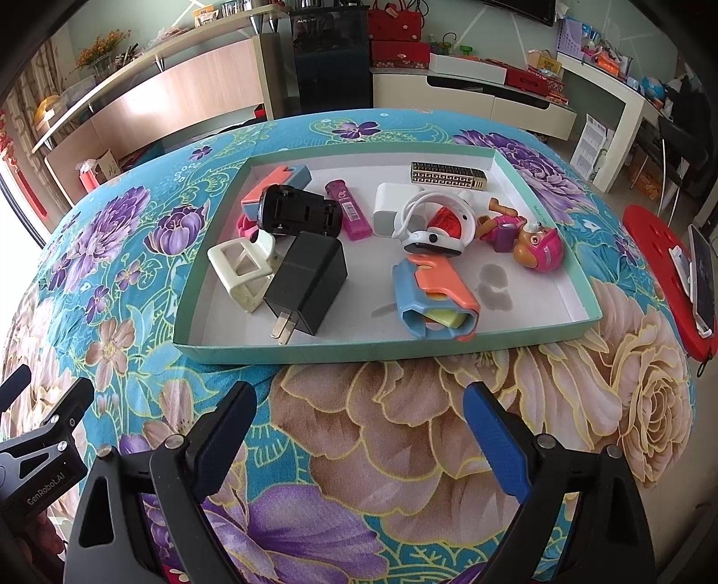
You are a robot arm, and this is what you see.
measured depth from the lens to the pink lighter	8.4 inches.
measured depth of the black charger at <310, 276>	6.0 inches.
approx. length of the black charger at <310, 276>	2.7 inches.
